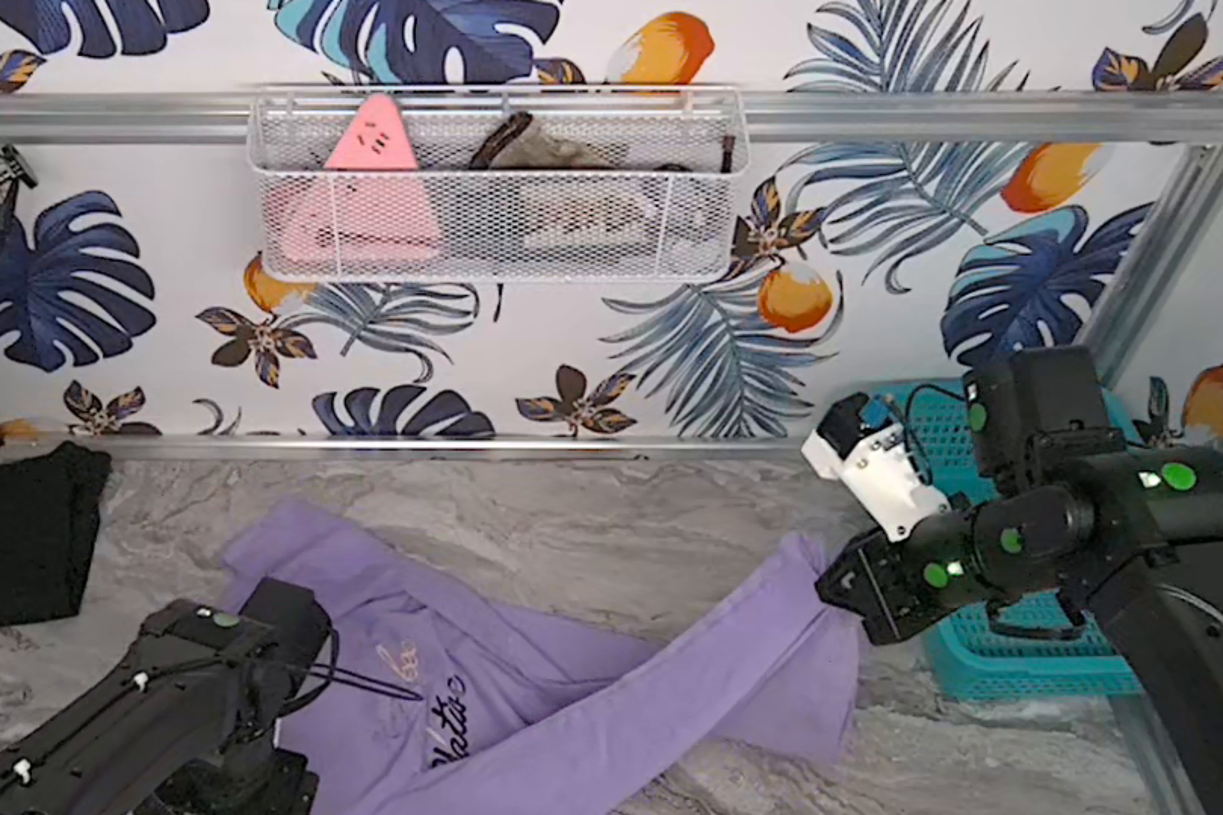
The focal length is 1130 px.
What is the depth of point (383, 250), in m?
0.916
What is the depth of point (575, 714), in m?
0.919
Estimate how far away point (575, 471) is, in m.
1.230
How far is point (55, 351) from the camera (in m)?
1.184
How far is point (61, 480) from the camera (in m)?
1.168
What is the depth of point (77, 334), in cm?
117.3
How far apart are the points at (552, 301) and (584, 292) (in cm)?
3.3
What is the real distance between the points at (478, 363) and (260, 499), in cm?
27.2
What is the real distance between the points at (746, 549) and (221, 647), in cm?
67.6
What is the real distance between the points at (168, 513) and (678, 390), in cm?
56.2
